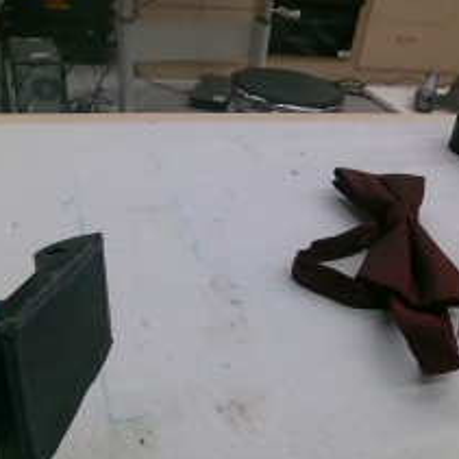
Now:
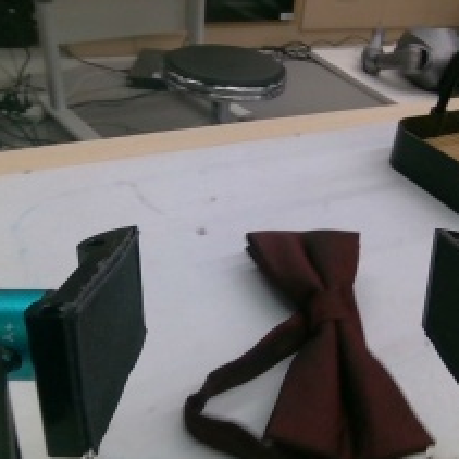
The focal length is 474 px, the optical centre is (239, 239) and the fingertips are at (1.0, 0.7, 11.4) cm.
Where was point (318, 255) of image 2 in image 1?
[392, 186]
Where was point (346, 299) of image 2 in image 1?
[415, 214]
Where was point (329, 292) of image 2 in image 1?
[402, 204]
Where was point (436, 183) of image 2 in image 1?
out of view
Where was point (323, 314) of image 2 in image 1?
[398, 216]
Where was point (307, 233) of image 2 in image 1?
[383, 176]
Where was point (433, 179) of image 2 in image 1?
out of view
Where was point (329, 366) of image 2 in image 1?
[403, 245]
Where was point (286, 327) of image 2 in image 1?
[366, 227]
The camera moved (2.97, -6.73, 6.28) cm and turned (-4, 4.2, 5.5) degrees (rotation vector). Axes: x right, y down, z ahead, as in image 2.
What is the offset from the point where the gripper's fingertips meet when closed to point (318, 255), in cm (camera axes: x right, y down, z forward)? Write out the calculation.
Same point in image 1: (392, 186)
Lens distortion: small
Without the rotation = (392, 186) rotated by (4, -4.2, -5.5) degrees = (349, 141)
Disparity in y = 141 - 255 = -114 px
Pixels from centre = 141 - 239 = -98 px
Depth = (focal length * move down - pixels from centre * move ahead) / disparity = (474 * (-6.73) - (-98) * 6.28) / (-114) = (-3190.02 - (-615.44)) / (-114) = -2574.58 / (-114) = 22.6 cm
Right of the camera = (x - centre x) * depth / focal length = (318 - 239) * 22.6 / 474 = 3.8 cm
Down from the camera = (y - centre y) * depth / focal length = (255 - 239) * 22.6 / 474 = 0.8 cm
From the fingertips = (right, down, depth) - fingertips = (3.8, 0.8, 22.6) - (1.0, 0.7, 11.4) = (2.8, 0.1, 11.2) cm
Between the fingers? no
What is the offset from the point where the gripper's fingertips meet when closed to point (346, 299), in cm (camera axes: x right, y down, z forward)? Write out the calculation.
Same point in image 1: (415, 214)
Lens distortion: small
Without the rotation = (415, 214) rotated by (4, -4.2, -5.5) degrees = (373, 167)
Disparity in y = 167 - 299 = -132 px
Pixels from centre = 167 - 239 = -72 px
Depth = (focal length * move down - pixels from centre * move ahead) / disparity = (474 * (-6.73) - (-72) * 6.28) / (-132) = (-3190.02 - (-452.16)) / (-132) = -2737.86 / (-132) = 20.7 cm
Right of the camera = (x - centre x) * depth / focal length = (346 - 239) * 20.7 / 474 = 4.7 cm
Down from the camera = (y - centre y) * depth / focal length = (299 - 239) * 20.7 / 474 = 2.6 cm
From the fingertips = (right, down, depth) - fingertips = (4.7, 2.6, 20.7) - (1.0, 0.7, 11.4) = (3.7, 1.9, 9.3) cm
Between the fingers? no
